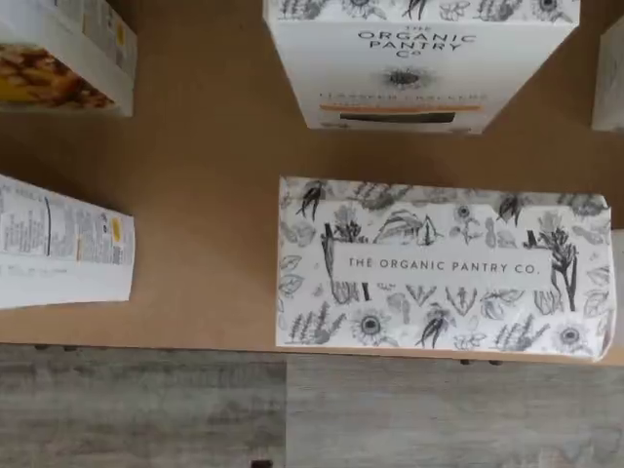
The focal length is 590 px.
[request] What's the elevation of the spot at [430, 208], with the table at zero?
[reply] approximately 19.0cm
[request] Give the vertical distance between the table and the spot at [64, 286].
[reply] approximately 10.0cm
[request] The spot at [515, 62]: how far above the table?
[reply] approximately 13.9cm
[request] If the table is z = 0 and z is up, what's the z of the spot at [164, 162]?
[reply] approximately 0.0cm
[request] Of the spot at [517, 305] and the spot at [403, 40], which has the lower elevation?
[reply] the spot at [403, 40]
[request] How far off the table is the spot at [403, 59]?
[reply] approximately 14.0cm
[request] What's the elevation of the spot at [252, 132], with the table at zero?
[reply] approximately 0.0cm
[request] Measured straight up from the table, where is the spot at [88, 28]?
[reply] approximately 7.9cm
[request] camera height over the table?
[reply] approximately 40.0cm
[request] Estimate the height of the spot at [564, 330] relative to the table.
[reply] approximately 18.6cm
